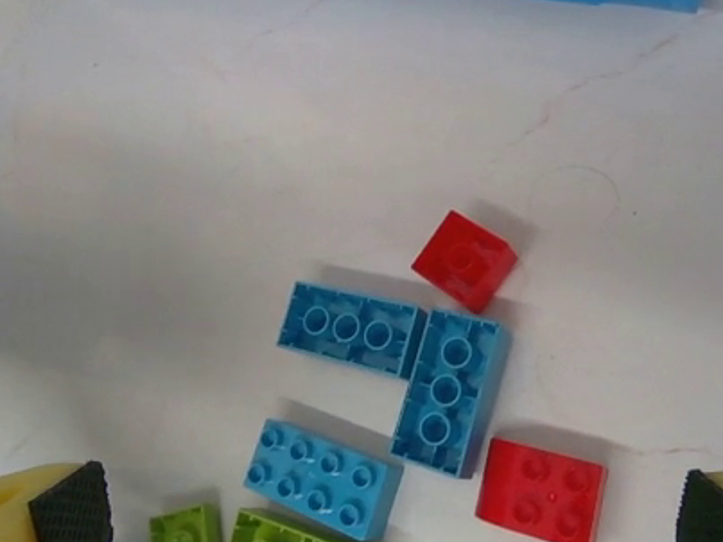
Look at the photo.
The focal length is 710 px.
If the small red block at (540, 492) were moved slightly rightward in the frame, would it get farther from the light blue brick at (325, 481) in the image?
=> Yes
Does dragging the small red block at (540, 492) leftward take it away from the middle of the image?
=> No
